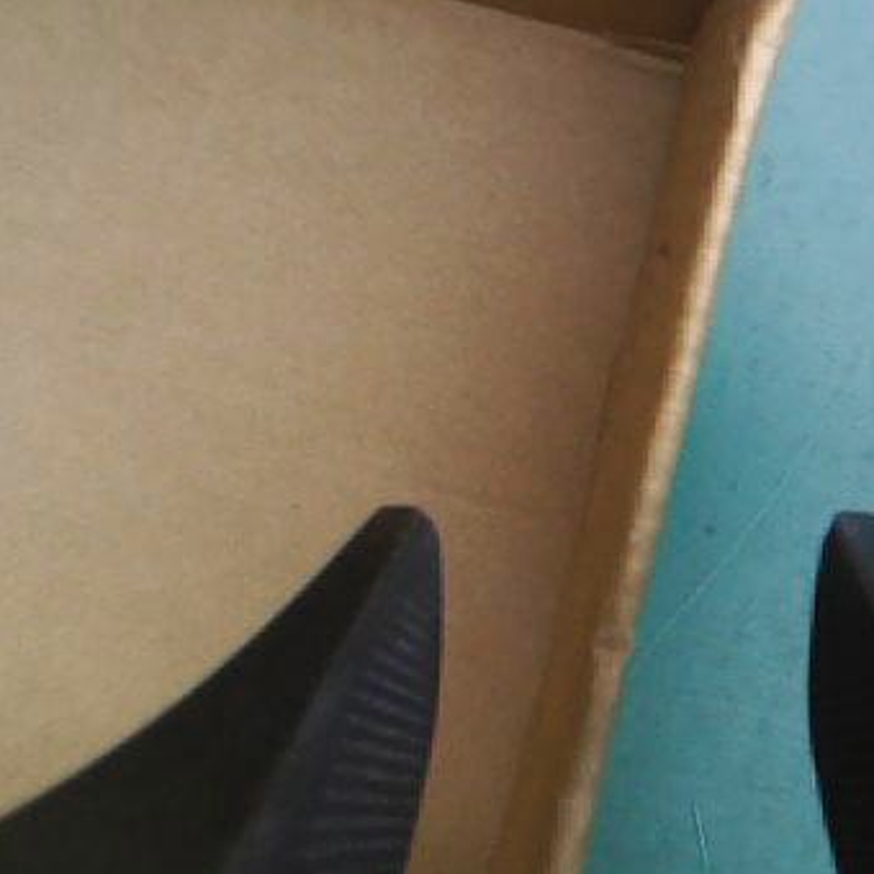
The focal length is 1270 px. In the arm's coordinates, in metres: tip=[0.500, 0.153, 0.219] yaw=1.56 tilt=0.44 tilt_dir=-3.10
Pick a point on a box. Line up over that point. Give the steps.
Box: pixel (273, 96)
Where the gripper would land: (630, 482)
Gap right in the picture ≈ -0.072 m
Gap up in the picture ≈ 0.075 m
Picture right, in the arm's axes = (cos(yaw), sin(yaw)) = (cos(1.56), sin(1.56)) = (0.011, 1.000)
Picture up, in the arm's axes = (-sin(yaw), cos(yaw)) = (-1.000, 0.011)
Move = gap right × picture right + gap up × picture up = -0.072 × (0.011, 1.000) + 0.075 × (-1.000, 0.011) = (-0.076, -0.071) m
Goal = tip + move = (0.500, 0.153) + (-0.076, -0.071) = (0.424, 0.082) m
Distance to move = √((-0.076)² + (-0.071)²) = 0.104 m
Lined up already (within 0.02 m)? 0.104 ≥ 0.02, so no
